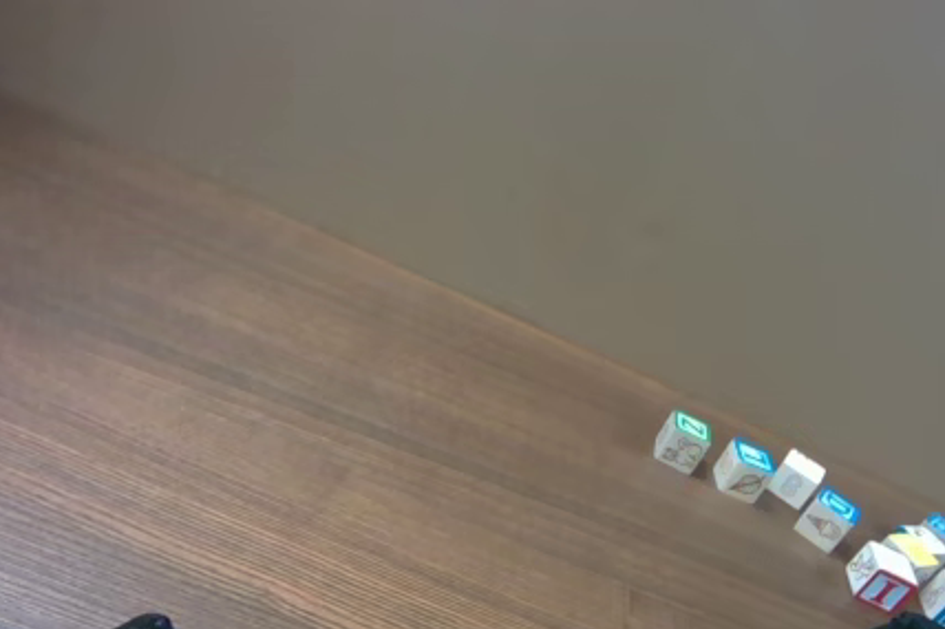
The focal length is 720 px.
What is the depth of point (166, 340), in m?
0.403
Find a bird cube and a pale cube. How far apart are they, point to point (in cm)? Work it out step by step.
Bird cube: pixel (879, 570), depth: about 46.8 cm
Pale cube: pixel (742, 471), depth: about 51.4 cm
Gap across the image: about 9.8 cm
Depth gap = 51.4 - 46.8 = 4.6 cm
Distance = sqrt(gap across the image^2 + depth gap^2) = sqrt(9.8^2 + 4.6^2) = 10.8 cm
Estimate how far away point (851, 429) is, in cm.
64.5
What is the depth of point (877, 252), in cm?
57.4
